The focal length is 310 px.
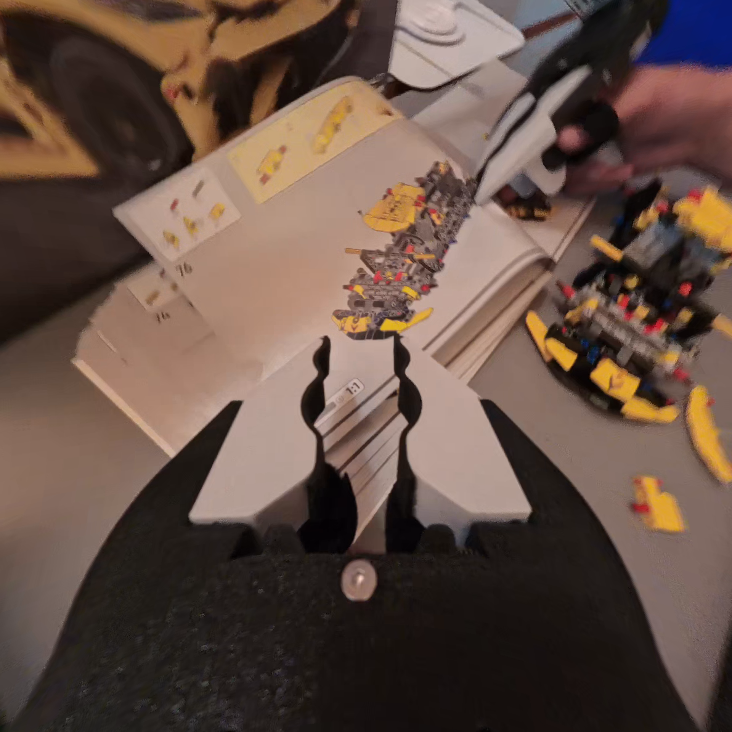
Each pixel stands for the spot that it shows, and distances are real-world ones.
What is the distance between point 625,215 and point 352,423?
0.327m

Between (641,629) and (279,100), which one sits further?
(279,100)

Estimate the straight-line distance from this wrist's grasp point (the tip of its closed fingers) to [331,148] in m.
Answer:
0.140

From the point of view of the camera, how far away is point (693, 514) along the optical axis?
202 mm

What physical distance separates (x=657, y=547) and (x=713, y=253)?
0.219 meters

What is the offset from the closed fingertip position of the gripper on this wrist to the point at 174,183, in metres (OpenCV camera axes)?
(-0.114, -0.094, 0.029)

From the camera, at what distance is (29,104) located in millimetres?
123

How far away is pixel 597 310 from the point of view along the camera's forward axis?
22.7 centimetres

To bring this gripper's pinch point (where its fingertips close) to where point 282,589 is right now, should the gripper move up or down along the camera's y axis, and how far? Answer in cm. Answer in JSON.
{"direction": "down", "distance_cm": 5.0}

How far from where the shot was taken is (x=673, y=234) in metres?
0.240

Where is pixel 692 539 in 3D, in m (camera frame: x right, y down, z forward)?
(0.208, 0.111, 0.196)

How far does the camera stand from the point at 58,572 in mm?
148

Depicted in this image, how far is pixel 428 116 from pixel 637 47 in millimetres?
161

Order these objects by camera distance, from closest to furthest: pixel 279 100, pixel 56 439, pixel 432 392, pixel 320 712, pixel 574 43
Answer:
pixel 320 712
pixel 432 392
pixel 56 439
pixel 279 100
pixel 574 43

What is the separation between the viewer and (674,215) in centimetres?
23.1

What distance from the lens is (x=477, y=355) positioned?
8.27 inches

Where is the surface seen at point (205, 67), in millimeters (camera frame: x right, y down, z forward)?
(-83, -155, 159)

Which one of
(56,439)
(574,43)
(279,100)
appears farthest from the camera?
(574,43)

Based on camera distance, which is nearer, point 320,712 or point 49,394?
point 320,712

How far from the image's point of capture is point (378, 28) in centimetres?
22.2

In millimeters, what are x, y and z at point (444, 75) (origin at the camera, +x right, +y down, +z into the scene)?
(86, -319, 337)

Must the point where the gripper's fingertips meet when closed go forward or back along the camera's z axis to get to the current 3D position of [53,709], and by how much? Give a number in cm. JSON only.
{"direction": "back", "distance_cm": 11.2}

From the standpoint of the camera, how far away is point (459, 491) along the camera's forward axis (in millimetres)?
67

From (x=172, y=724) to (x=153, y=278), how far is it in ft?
0.746

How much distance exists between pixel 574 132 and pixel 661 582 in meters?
0.298

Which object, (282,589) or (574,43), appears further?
(574,43)

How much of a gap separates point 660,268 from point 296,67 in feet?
0.983
